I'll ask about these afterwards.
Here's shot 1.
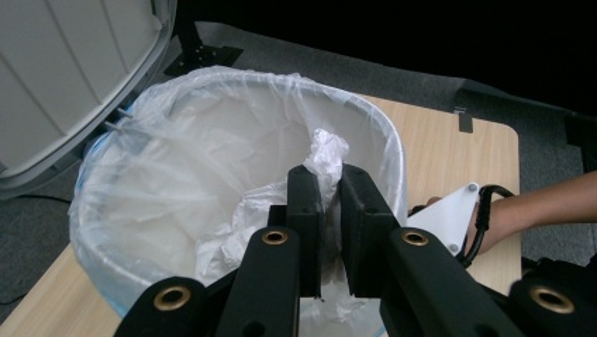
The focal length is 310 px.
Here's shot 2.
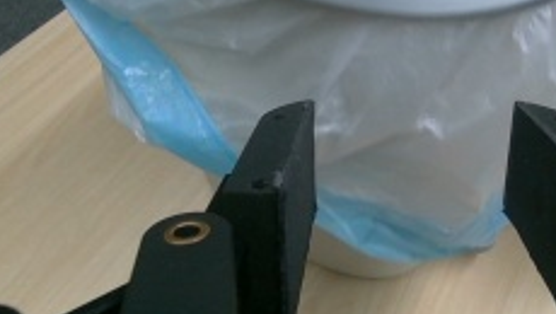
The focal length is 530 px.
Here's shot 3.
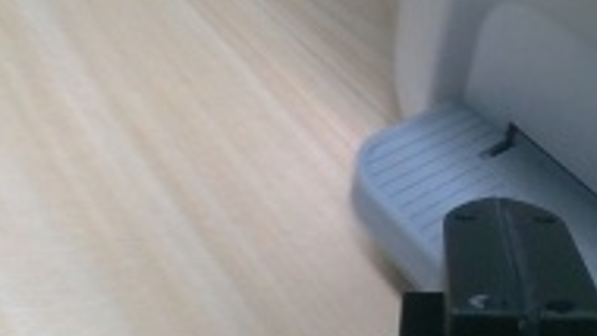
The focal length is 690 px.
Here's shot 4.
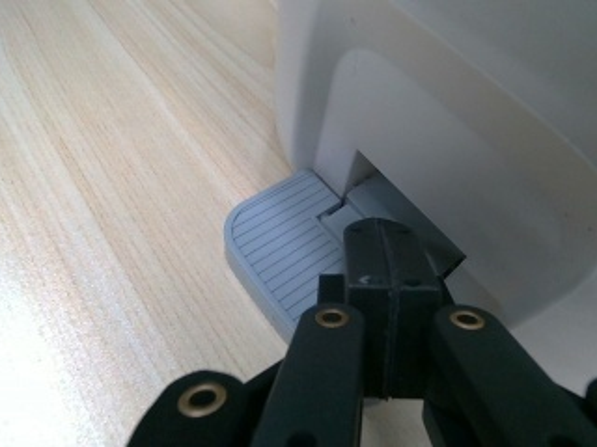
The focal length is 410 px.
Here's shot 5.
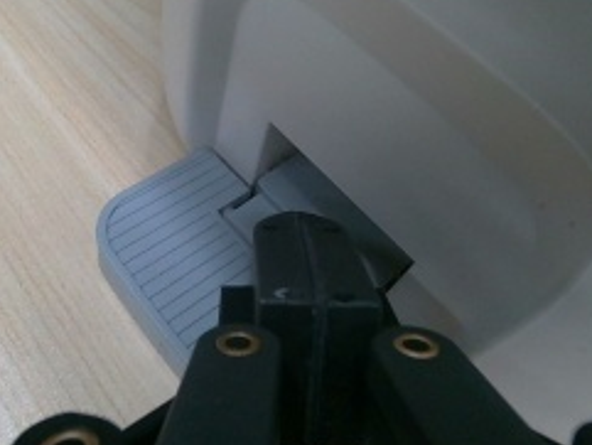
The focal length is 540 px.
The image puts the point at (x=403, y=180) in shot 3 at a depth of 140 mm.
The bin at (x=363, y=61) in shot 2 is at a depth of 150 mm.
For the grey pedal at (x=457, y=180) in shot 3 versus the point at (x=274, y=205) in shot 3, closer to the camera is the grey pedal at (x=457, y=180) in shot 3.
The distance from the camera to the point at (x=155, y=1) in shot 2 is 177 mm.
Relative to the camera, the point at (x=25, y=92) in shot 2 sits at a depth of 464 mm.
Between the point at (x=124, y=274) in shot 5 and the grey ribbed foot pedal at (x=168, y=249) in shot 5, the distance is 11 mm.
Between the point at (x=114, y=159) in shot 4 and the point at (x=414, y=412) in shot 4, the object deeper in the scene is the point at (x=114, y=159) in shot 4.
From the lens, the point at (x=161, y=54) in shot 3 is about 206 mm away.
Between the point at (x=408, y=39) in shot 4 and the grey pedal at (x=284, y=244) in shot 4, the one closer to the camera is the point at (x=408, y=39) in shot 4.
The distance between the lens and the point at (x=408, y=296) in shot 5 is 89 mm.
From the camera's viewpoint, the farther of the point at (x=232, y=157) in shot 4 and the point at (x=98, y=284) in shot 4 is the point at (x=232, y=157) in shot 4.
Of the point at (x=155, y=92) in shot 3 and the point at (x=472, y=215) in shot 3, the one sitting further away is the point at (x=155, y=92) in shot 3.
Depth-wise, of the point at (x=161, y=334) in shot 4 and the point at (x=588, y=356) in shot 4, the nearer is the point at (x=588, y=356) in shot 4.
